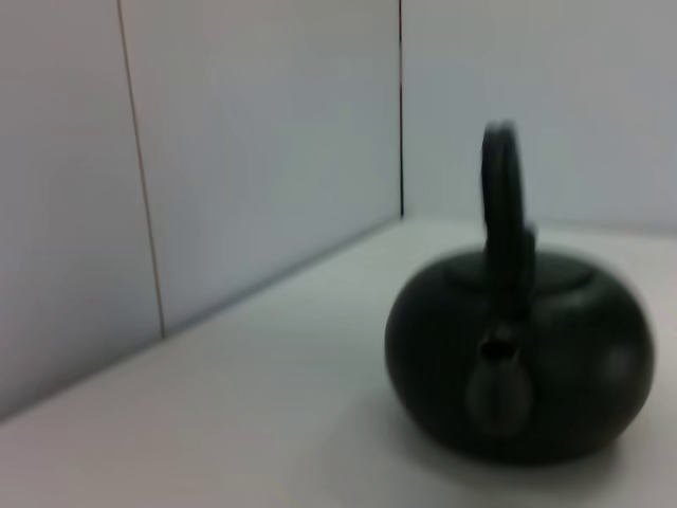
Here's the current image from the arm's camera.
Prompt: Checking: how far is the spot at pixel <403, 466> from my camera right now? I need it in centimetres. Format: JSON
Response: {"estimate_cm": 32.7}

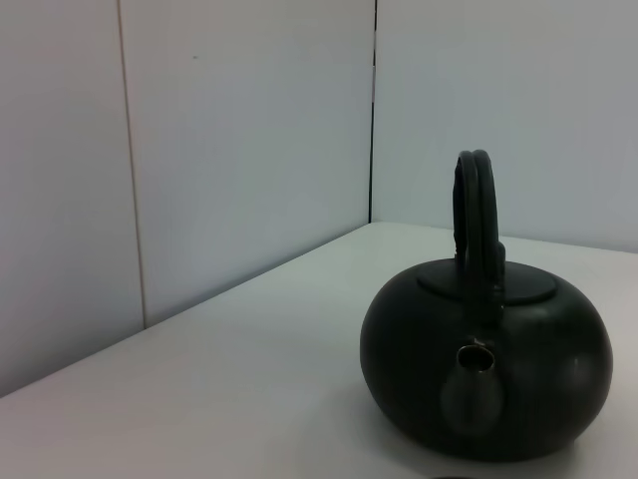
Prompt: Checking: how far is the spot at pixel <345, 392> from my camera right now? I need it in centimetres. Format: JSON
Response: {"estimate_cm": 39.4}

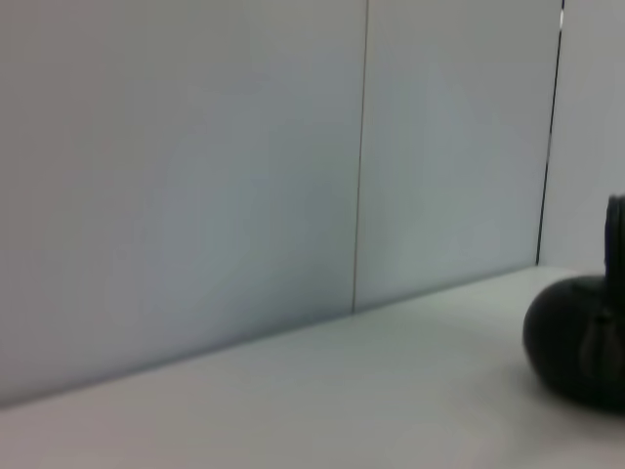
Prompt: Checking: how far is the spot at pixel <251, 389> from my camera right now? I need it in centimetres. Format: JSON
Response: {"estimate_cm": 46.3}

